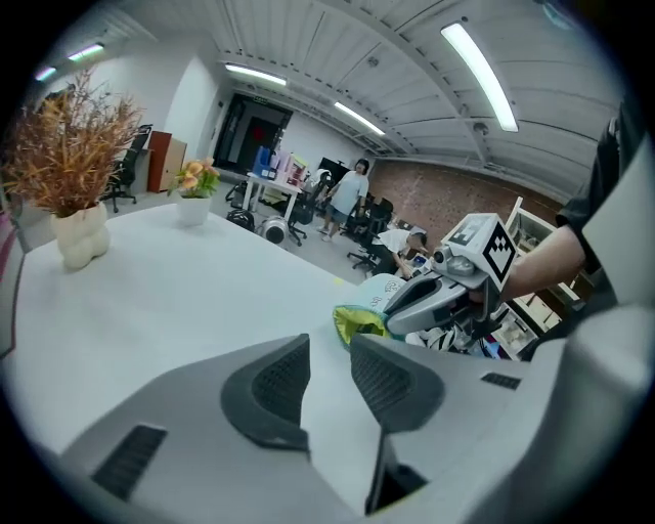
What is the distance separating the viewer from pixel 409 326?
0.160 metres

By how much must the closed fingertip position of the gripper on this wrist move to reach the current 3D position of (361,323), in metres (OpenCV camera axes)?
(0.039, 0.034, 0.091)

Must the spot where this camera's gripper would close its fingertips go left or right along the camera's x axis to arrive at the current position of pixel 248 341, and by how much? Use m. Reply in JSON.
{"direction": "left", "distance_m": 0.101}

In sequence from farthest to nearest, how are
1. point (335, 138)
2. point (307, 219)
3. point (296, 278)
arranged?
1. point (335, 138)
2. point (307, 219)
3. point (296, 278)

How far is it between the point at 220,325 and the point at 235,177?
484.2 centimetres

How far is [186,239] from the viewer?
241 millimetres

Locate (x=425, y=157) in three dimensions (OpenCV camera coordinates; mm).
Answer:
(2269, -2413, 2832)

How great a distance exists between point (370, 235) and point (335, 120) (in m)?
3.698

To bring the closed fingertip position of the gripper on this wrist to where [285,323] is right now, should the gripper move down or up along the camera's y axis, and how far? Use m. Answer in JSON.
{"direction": "down", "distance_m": 0.035}

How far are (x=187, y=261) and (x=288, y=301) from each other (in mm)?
184

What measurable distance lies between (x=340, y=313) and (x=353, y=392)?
10.4cm

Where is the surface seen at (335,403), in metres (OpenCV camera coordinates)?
(0.008, 0.157, 0.133)

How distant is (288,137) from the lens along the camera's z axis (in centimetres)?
356.1

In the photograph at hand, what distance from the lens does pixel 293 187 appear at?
5.428 ft

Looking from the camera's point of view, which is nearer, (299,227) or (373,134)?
(299,227)

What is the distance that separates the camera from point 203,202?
27.2 cm

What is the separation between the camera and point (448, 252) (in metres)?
0.178

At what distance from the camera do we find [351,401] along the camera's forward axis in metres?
0.141

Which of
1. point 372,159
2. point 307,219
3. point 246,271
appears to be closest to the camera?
point 246,271

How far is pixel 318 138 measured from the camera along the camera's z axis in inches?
147.91

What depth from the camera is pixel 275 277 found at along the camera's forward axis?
0.277m

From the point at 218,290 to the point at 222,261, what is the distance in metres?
0.073

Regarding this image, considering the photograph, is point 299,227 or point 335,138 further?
point 335,138

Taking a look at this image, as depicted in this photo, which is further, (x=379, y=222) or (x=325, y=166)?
(x=325, y=166)

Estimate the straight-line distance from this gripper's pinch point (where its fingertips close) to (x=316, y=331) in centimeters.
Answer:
11.9

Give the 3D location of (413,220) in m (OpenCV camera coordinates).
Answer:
(1.847, -0.860, 2.995)

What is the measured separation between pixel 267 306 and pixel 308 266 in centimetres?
16.0
